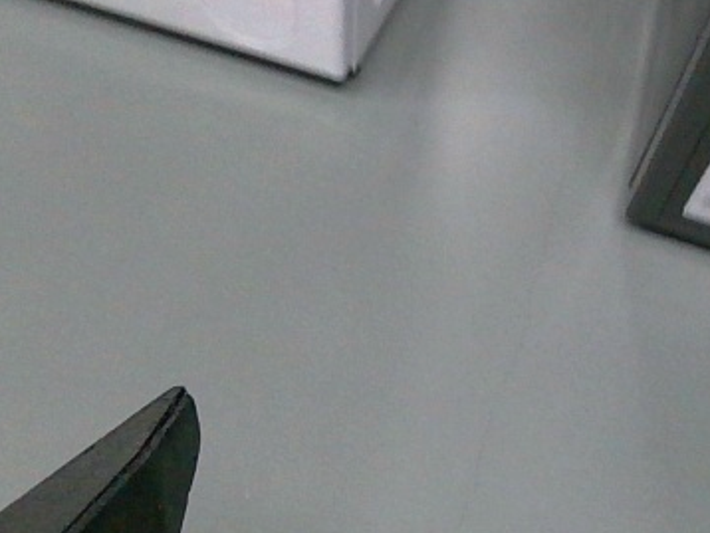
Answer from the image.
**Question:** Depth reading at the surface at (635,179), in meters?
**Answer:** 0.747 meters

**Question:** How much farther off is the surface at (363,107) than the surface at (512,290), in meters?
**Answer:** 0.152 meters

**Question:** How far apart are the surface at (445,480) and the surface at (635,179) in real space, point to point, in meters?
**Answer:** 0.346 meters

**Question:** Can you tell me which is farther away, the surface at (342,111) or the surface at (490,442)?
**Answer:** The surface at (342,111)

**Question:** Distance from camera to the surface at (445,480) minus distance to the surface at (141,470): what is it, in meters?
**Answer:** 0.546 meters

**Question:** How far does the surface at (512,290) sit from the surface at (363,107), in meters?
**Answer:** 0.289 meters

